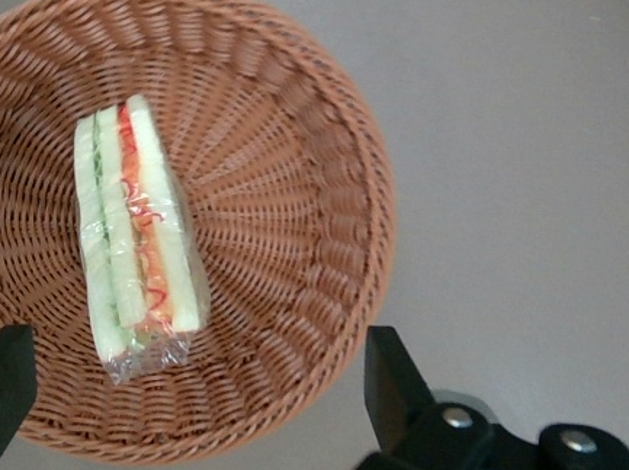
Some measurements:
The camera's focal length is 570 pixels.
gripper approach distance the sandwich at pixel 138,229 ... 4.9 inches
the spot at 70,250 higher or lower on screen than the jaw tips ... higher
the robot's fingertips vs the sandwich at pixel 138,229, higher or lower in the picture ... lower
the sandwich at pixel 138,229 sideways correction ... left: 1.7 inches
